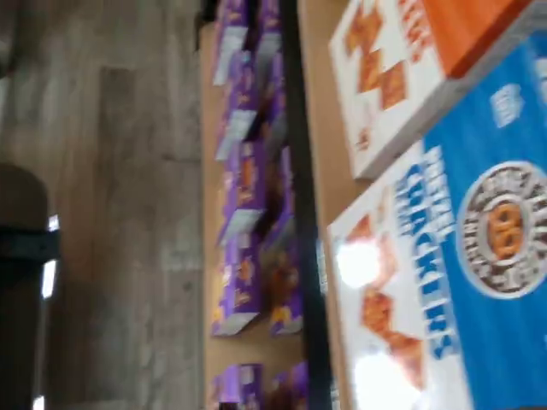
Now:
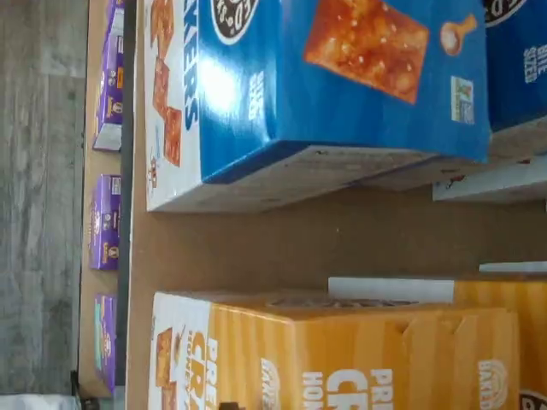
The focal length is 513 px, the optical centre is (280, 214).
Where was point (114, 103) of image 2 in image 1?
[239, 296]
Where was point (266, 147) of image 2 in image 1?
out of view
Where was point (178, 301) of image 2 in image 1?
out of view
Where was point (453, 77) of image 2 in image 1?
out of view
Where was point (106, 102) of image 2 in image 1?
[233, 295]
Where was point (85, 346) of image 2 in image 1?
out of view
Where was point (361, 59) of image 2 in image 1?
out of view
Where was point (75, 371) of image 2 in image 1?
out of view
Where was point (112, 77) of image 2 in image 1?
[236, 272]
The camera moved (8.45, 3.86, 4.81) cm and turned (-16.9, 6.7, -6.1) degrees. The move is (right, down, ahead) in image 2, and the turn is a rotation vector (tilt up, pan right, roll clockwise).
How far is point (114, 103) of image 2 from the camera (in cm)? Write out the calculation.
Match in image 1: (239, 296)
Lens distortion: small
Without the rotation = (239, 296) rotated by (16.9, -6.7, 6.1) degrees = (177, 136)
Parallax in x = 177 - 114 = 63 px
Pixels from centre = 177 - 280 = -103 px
Depth = (focal length × move right - pixels from centre × move ahead) / parallax = (513 × 8.45 - (-103) × 4.81) / 63 = (4334.85 - (-495.43)) / 63 = 4830.28 / 63 = 76.7 cm
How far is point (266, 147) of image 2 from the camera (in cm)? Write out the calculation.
Match in image 1: out of view, so can't triangulate
Depth ≈ 14.2 cm
